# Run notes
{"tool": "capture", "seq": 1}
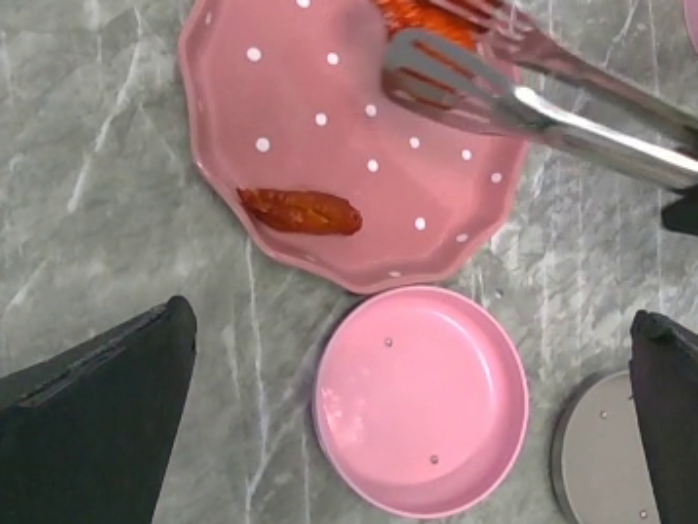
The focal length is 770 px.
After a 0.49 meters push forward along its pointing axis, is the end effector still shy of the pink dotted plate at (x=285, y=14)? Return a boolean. False
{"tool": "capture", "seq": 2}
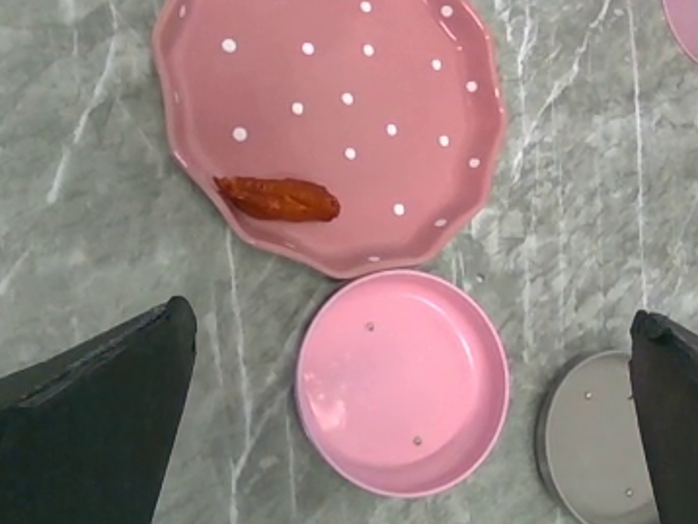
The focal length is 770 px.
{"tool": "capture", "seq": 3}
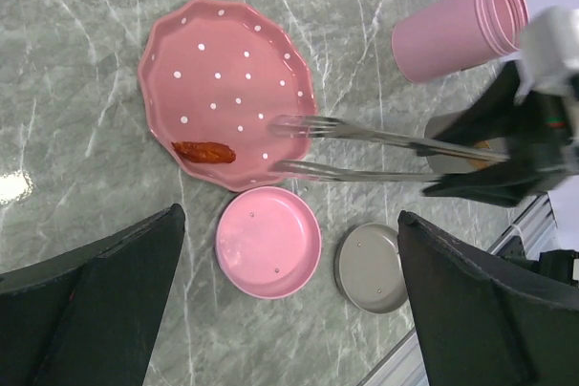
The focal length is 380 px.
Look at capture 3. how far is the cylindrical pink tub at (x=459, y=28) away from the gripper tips 0.448 meters in a straight line.
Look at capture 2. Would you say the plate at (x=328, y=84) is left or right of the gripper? That's left.
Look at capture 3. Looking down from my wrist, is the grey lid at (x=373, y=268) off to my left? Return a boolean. False
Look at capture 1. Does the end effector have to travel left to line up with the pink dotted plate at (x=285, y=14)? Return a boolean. True
